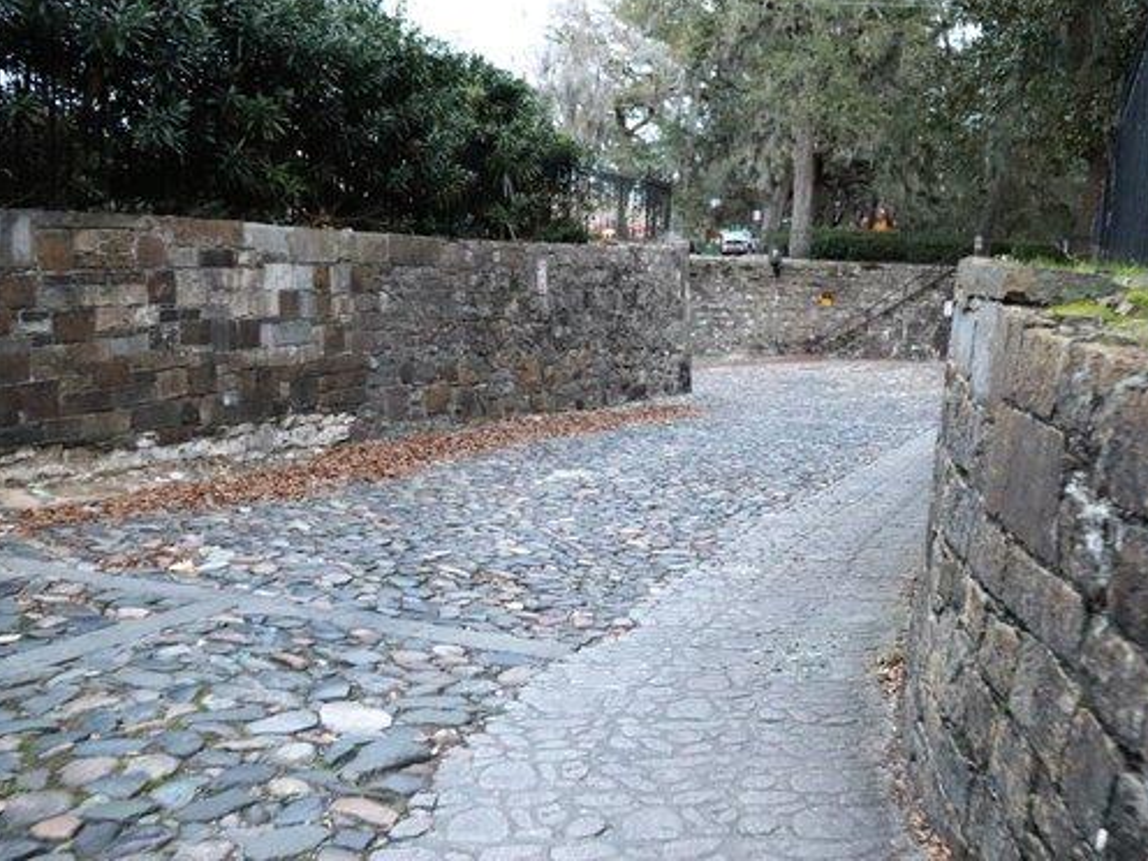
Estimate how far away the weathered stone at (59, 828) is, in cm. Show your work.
Edges: (31, 833), (82, 823)
Real size ≈ 14.4 cm
Apparent size = sqrt((82 - 31)^2 + (833 - 823)^2) = 52 px
Focal length ≈ 1100 px
Distance = focal length * real size / apparent size = 1100 * 14.4 / 52 = 304.6 cm
